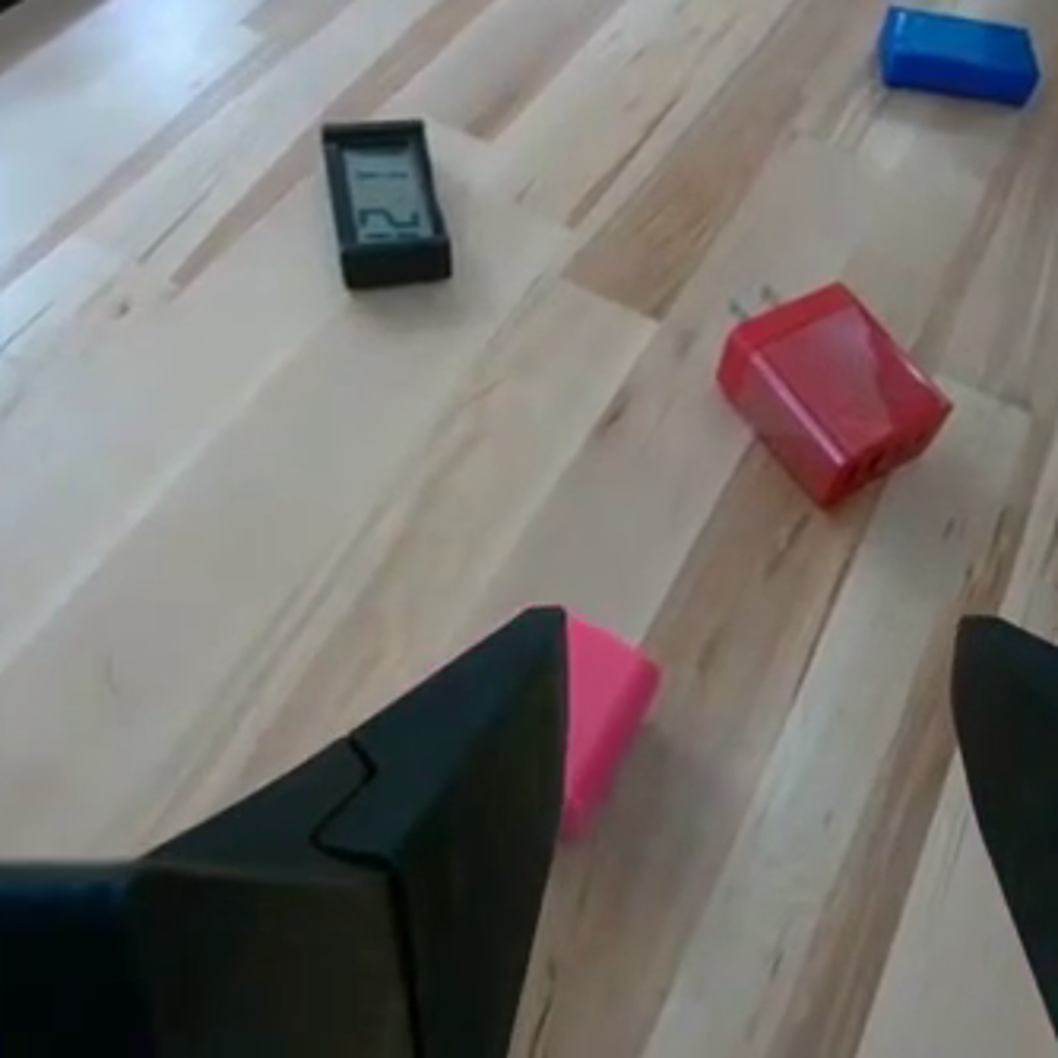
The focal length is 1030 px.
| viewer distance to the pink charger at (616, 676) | 23.9 centimeters |
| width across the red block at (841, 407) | 6.1 centimeters |
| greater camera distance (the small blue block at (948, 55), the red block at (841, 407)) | the small blue block |
